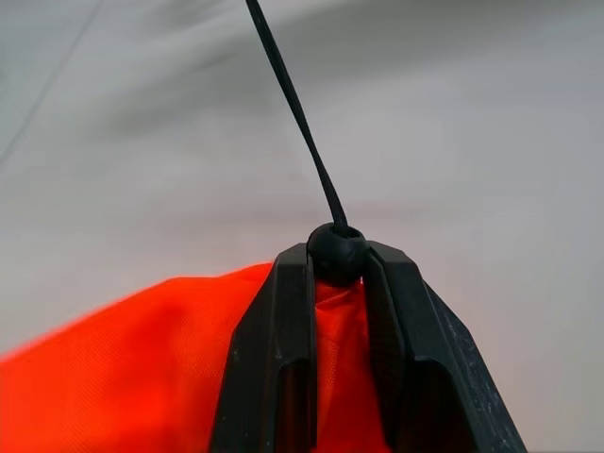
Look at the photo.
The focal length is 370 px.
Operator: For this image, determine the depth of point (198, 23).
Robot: about 0.220 m
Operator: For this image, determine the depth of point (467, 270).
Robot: about 0.100 m
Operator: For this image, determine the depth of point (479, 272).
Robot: about 0.099 m
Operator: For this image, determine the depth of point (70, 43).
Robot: about 0.261 m
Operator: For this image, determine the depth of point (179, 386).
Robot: about 0.088 m
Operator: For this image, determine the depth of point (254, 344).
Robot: about 0.064 m
